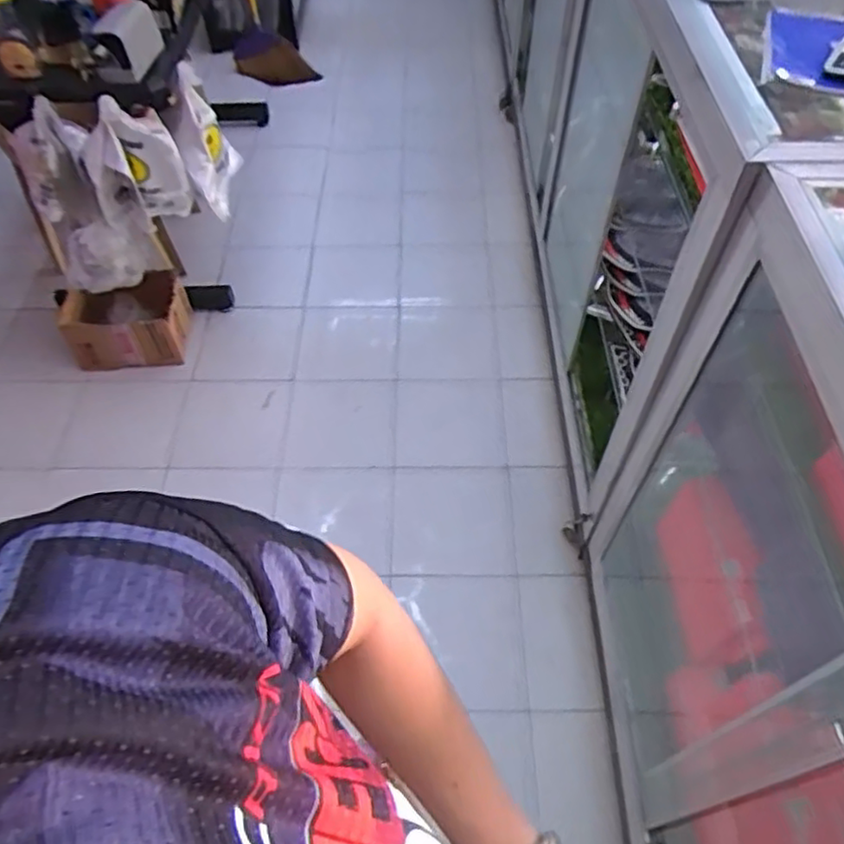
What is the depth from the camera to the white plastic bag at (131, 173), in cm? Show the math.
Edges: (100, 96), (152, 232)
True size across the line of sight ~ 34.9 cm
Size in the image = sqrt((152 - 100)**2 + (232 - 96)**2) = 146 px
Focal length ~ 660 px
Distance = focal length * true size / size in the image = 660 * 34.9 / 146 = 157.8 cm
